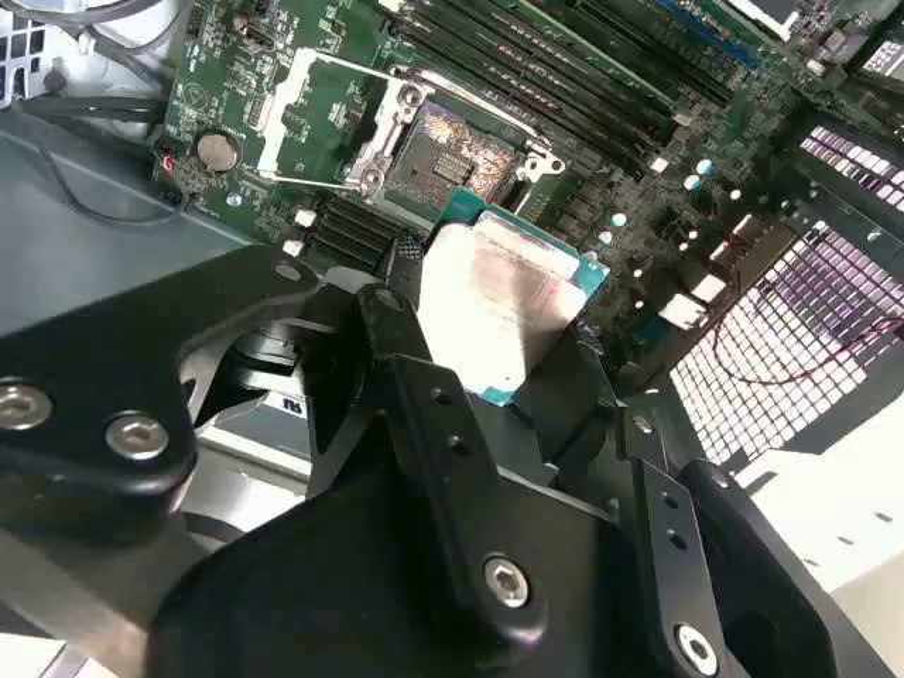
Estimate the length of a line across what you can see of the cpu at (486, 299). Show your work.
Physical size ≈ 3.9 cm
Edges: (422, 264), (553, 337)
Apparent size = √((553 − 422)² + (337 − 264)²) = 150 px
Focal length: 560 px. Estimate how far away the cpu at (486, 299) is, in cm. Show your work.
Distance from the camera = focal length × physical size / apparent size = 560 × 3.9 / 150 = 14.6 cm
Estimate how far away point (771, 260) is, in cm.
28.7
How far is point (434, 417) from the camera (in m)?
0.081
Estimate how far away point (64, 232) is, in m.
0.258
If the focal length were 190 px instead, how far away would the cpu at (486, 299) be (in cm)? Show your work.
Distance from the camera = focal length × physical size / apparent size = 190 × 3.9 / 150 = 4.9 cm
